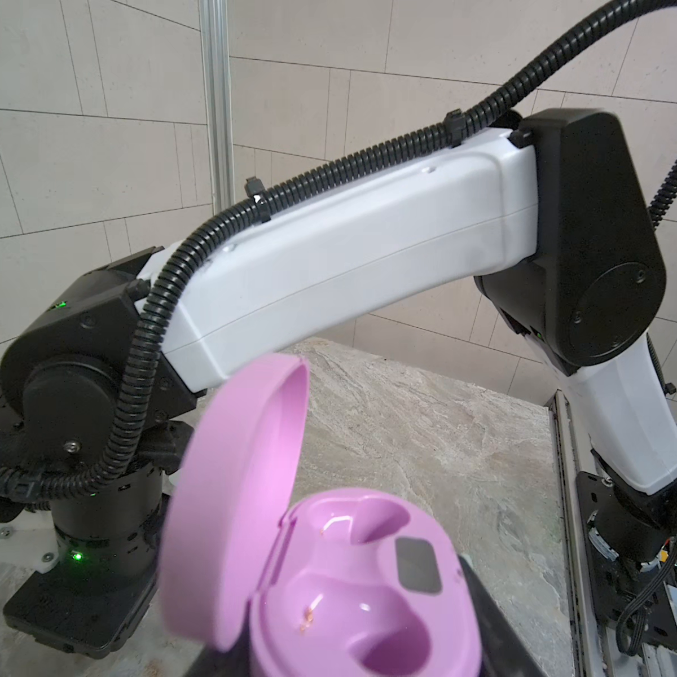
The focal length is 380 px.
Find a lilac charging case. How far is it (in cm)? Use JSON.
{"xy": [352, 598], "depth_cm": 6.9}
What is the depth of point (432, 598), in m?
0.069
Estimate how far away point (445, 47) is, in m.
0.556
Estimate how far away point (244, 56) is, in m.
0.661
